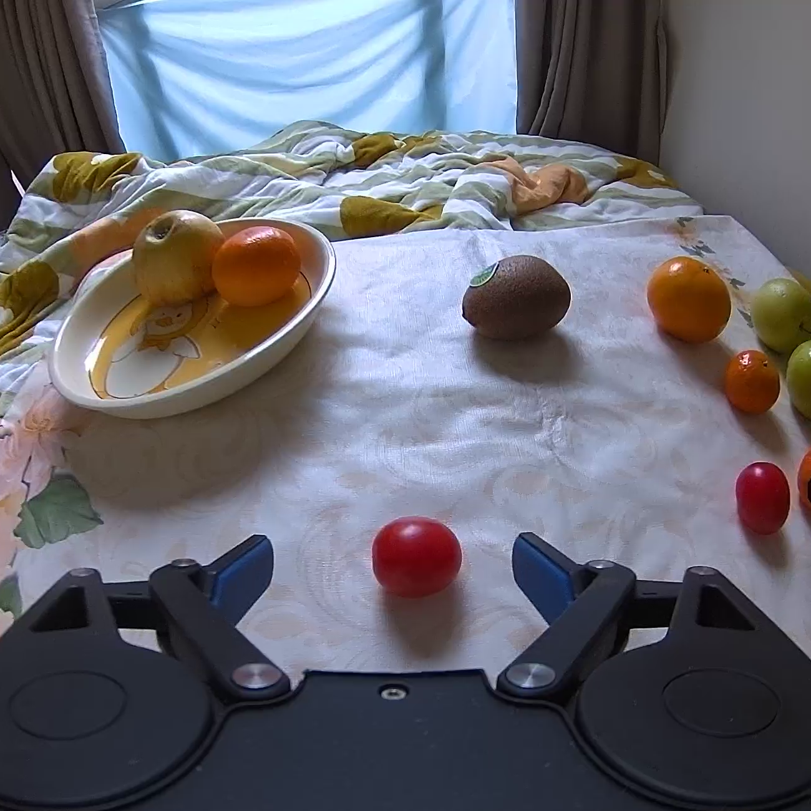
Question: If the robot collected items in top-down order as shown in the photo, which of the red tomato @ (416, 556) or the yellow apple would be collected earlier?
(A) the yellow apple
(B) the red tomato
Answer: (A) the yellow apple

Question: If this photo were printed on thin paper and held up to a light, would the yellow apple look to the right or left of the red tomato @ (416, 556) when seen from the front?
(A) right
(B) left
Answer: (B) left

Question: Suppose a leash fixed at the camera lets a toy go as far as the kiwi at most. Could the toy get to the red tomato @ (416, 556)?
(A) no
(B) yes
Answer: (B) yes

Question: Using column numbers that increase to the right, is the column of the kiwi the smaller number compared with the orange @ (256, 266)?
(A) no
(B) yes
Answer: (A) no

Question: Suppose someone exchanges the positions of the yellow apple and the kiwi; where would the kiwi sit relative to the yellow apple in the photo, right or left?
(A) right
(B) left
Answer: (B) left

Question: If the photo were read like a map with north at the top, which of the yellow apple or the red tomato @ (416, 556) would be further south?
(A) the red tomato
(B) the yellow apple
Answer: (A) the red tomato

